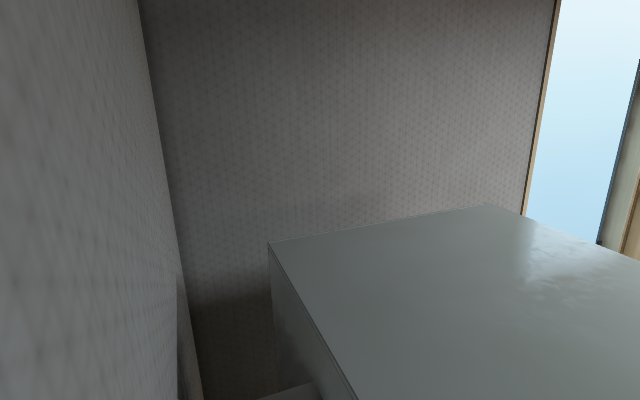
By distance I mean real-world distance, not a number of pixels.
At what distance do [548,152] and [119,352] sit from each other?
1.749 m

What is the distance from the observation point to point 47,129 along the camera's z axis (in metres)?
0.158

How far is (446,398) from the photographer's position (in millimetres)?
359

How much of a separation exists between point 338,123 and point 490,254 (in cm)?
59.8

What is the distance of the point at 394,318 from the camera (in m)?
0.479

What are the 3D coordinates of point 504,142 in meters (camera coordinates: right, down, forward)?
(0.676, -0.211, 1.333)

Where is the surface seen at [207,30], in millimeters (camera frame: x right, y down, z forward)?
(-274, -413, 887)

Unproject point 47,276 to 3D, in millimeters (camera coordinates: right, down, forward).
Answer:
(-102, 29, 136)

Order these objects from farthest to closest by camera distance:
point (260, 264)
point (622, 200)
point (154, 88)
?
point (622, 200) → point (260, 264) → point (154, 88)

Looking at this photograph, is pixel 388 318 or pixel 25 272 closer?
pixel 25 272

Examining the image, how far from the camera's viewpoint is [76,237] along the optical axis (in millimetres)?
175

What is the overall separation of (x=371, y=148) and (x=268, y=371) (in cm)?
83.4

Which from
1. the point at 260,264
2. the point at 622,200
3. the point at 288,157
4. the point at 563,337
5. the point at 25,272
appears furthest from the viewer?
the point at 622,200

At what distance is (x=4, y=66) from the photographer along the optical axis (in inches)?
4.96

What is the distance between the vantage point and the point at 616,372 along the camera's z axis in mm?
384

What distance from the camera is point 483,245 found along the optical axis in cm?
67.3

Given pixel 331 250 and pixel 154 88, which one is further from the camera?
pixel 154 88

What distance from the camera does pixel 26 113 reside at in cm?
13.8

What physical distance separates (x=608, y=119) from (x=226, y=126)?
1680 millimetres

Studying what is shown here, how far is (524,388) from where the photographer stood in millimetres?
368

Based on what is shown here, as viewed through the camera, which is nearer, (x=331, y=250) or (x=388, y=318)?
(x=388, y=318)

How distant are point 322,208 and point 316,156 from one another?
16.8 centimetres

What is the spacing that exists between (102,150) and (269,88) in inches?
30.31
